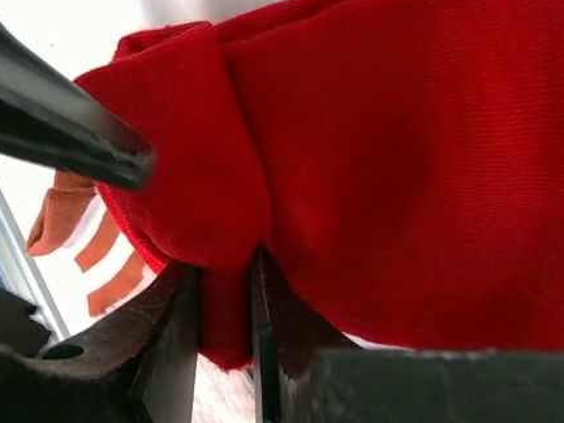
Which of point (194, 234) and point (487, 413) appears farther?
point (194, 234)

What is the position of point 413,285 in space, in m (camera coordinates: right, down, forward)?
(0.029, 0.016, 0.117)

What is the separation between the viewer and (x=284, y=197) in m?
0.130

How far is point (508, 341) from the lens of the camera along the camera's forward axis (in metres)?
0.110

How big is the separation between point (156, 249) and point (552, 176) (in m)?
0.091

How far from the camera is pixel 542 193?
92 millimetres

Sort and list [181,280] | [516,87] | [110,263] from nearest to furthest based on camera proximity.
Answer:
[516,87] → [181,280] → [110,263]

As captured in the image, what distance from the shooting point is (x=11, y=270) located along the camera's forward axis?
0.338 meters

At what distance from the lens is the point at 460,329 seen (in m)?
0.115

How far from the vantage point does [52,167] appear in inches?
2.56

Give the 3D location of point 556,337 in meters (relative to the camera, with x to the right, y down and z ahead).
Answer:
(0.053, 0.024, 0.102)

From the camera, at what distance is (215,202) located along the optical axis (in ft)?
0.407

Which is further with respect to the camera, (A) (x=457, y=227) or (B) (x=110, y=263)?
(B) (x=110, y=263)

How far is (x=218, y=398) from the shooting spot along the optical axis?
7.97 inches

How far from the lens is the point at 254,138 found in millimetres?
127

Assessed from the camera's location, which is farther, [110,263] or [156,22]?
[110,263]

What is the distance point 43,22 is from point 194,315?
12.4 cm

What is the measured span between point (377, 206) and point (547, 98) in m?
0.041

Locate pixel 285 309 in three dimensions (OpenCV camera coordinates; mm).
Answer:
(1, 18, 98)

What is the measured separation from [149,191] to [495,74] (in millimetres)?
77

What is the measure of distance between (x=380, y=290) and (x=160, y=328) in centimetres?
5.6

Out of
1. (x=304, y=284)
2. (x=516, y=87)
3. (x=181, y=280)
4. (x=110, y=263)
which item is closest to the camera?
(x=516, y=87)

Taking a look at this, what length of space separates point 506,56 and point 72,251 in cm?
20.7
